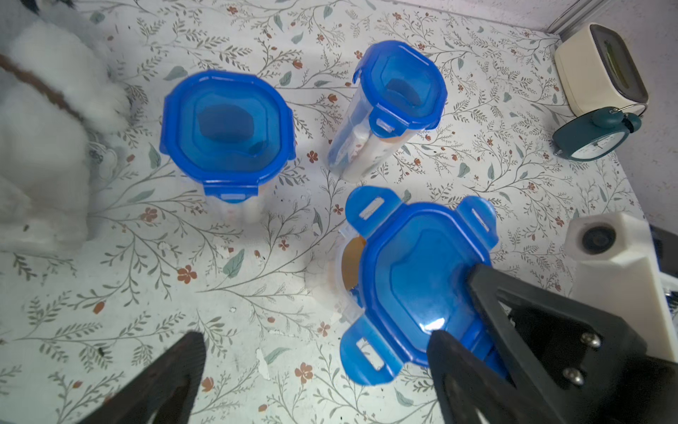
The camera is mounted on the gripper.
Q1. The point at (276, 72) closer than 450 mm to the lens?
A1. Yep

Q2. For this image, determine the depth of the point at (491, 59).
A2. 49.8 cm

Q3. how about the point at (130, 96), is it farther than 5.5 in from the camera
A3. Yep

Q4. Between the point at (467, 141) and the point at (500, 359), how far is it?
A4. 37.6 cm

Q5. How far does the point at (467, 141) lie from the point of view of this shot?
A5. 41.3 cm

